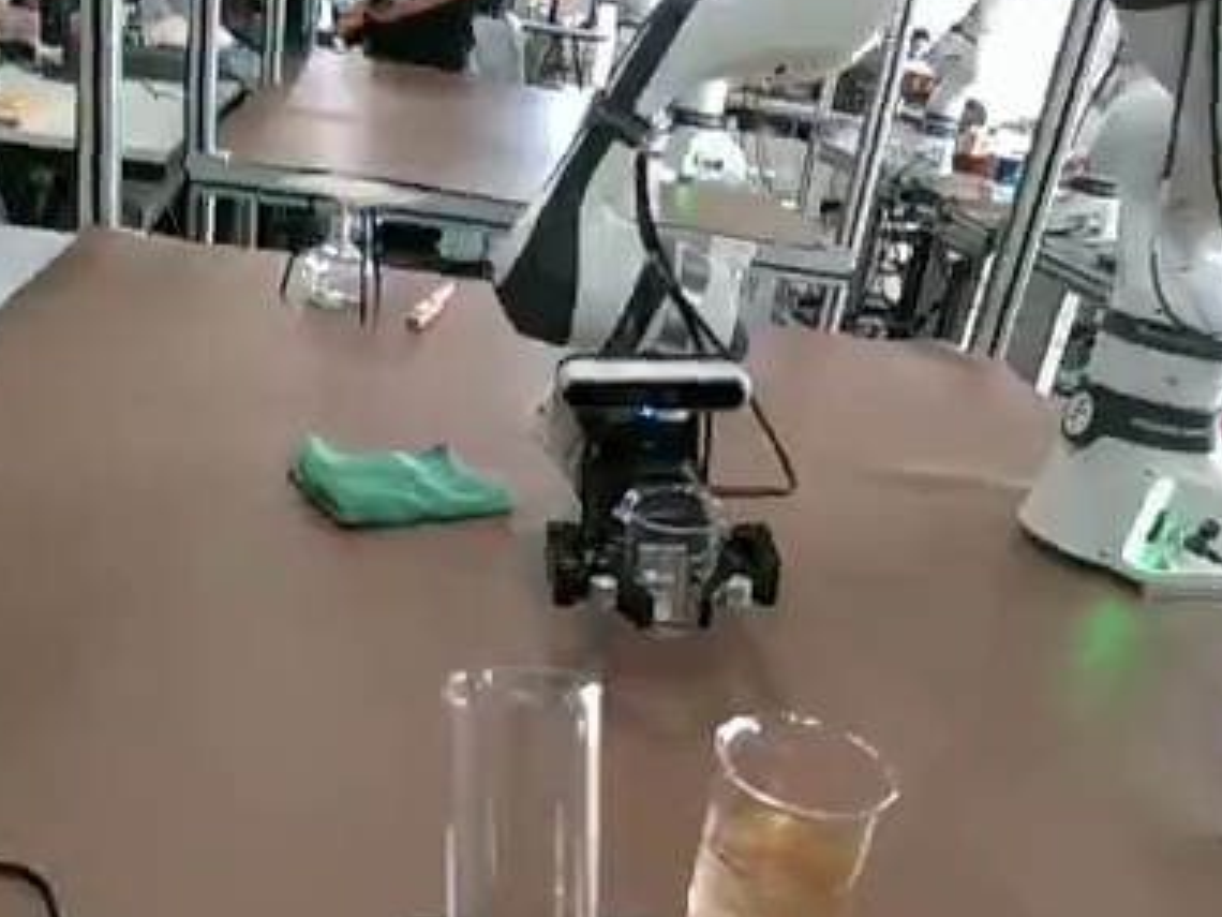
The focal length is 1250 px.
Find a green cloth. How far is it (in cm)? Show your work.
Pixel: (397, 487)
Endpoints: (289, 477), (510, 498)
Apparent size = √((510 - 289)² + (498 - 477)²) = 222 px
Actual size ≈ 16.5 cm
Depth = focal length × actual size / apparent size = 1250 × 16.5 / 222 = 92.9 cm
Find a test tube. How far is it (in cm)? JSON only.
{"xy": [525, 725], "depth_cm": 14.6}
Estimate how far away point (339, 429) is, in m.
1.050
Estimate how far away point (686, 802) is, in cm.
65.0
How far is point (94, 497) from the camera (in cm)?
85.7
